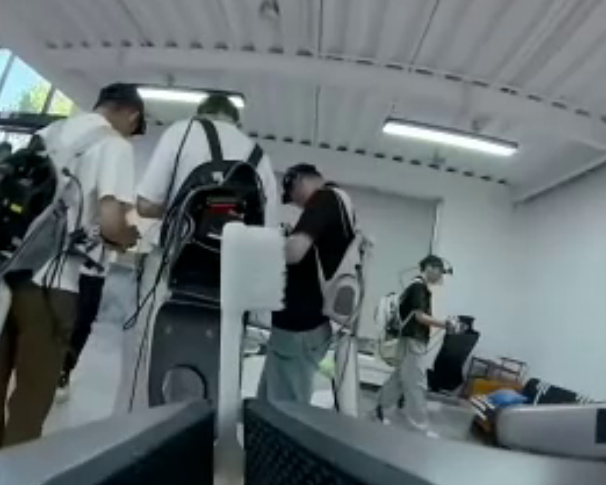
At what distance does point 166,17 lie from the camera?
2368 mm

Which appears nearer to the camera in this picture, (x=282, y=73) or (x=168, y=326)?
(x=168, y=326)

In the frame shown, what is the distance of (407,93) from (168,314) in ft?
8.434

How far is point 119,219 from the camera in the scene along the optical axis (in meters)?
0.965

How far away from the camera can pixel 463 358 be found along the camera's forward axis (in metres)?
3.851

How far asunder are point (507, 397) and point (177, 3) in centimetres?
456.0

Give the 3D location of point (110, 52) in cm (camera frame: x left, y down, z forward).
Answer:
(180.5, -187.7, 277.1)

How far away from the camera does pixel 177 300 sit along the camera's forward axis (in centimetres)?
97.5

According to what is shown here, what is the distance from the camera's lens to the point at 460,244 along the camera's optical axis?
4.438 metres

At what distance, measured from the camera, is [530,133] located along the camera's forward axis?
3.162 metres

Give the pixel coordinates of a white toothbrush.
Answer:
(228, 328)

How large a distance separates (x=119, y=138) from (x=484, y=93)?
2780 mm

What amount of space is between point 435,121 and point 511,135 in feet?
2.610

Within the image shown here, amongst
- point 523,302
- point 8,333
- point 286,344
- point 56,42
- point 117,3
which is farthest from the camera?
point 523,302

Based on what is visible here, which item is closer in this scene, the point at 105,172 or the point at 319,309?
the point at 105,172

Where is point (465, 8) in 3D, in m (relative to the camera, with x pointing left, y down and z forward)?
(-1.088, -1.440, 1.933)

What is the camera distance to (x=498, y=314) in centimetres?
433.1

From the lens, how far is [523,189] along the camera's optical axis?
421.8 cm
